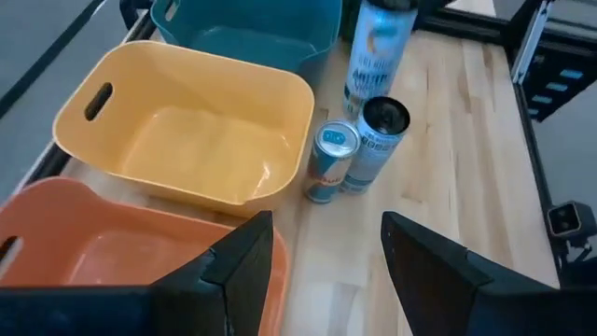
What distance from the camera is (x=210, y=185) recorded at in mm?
434

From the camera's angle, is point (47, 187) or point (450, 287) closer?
point (450, 287)

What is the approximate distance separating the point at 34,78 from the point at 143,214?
5.643 ft

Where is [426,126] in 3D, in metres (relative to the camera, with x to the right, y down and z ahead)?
(0.223, -0.079, 0.535)

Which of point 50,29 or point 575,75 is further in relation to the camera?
point 50,29

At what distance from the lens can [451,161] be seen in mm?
503

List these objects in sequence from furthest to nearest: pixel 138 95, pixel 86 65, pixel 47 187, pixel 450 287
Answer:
pixel 86 65 → pixel 138 95 → pixel 47 187 → pixel 450 287

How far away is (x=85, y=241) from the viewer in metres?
0.370

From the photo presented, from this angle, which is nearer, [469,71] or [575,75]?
[469,71]

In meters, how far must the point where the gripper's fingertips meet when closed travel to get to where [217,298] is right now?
0.060

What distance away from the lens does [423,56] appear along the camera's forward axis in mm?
625

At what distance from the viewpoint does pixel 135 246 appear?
385 mm

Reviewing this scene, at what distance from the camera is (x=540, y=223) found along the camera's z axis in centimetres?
46.5

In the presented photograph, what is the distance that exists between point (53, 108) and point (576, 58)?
1.967 meters

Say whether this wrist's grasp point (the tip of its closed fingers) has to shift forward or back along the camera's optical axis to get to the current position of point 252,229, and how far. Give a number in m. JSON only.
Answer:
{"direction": "back", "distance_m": 0.021}

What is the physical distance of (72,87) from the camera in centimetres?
151.3

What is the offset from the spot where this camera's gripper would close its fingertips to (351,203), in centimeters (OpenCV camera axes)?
(6.4, 3.0, 33.9)

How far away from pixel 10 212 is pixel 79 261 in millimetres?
109

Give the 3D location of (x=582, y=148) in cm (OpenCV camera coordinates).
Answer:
(157.5, -12.4, 167.3)

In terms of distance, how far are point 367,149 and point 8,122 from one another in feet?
5.823

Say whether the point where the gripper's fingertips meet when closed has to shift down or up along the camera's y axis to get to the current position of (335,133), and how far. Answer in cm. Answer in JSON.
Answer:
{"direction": "up", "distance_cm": 6.2}

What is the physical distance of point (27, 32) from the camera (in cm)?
165.2

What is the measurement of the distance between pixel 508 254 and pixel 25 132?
1849 mm

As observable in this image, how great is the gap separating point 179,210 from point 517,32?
74.6 centimetres

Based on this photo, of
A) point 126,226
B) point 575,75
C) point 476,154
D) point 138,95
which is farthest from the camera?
point 575,75

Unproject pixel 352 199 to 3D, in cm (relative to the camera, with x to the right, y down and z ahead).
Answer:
(7.6, 4.2, 45.3)

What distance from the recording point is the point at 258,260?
83 mm
